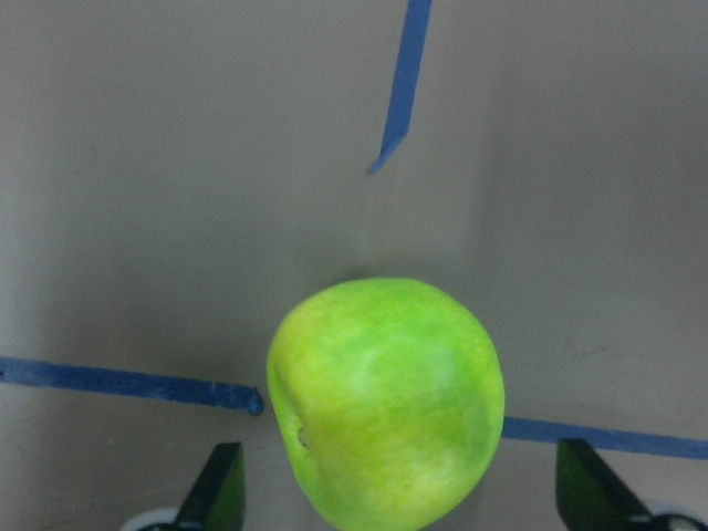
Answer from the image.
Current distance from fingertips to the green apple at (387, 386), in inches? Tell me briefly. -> Close to 1.0 inches.
